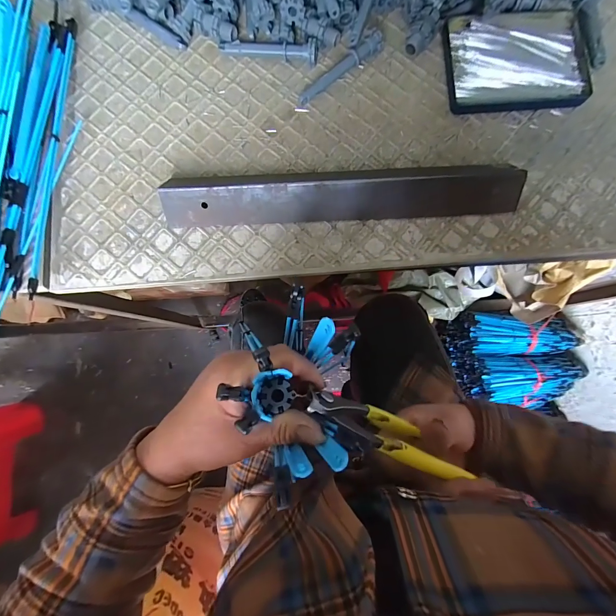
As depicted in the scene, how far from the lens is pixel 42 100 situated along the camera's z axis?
0.290 metres

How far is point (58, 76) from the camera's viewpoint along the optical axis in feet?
0.975

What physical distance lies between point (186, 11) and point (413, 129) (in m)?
0.241

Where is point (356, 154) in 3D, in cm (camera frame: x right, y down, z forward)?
(4.7, -14.7, 30.1)

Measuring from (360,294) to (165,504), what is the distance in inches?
31.89

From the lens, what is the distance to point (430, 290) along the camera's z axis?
90.2 cm

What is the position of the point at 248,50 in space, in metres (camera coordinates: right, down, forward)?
(-0.058, -0.254, 0.313)

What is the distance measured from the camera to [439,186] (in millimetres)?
278

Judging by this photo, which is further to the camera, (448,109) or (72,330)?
(72,330)

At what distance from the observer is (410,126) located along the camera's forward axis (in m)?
0.302

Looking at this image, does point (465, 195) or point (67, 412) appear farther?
point (67, 412)

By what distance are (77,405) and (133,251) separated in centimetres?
100.1

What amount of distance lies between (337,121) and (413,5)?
0.129m

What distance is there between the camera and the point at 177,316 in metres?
0.846

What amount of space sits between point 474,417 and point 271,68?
15.37 inches

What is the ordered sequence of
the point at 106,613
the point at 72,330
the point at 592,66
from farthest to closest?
the point at 72,330 → the point at 592,66 → the point at 106,613

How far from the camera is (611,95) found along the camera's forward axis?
301 mm

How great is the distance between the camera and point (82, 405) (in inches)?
40.29

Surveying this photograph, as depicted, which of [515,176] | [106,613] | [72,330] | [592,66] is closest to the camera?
[106,613]

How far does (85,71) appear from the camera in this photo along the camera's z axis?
1.040 feet

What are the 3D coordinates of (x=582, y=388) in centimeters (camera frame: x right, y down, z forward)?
(77.0, 22.5, 85.8)

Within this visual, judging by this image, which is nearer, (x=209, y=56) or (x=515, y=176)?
(x=515, y=176)

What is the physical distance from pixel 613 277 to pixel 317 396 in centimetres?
91.8
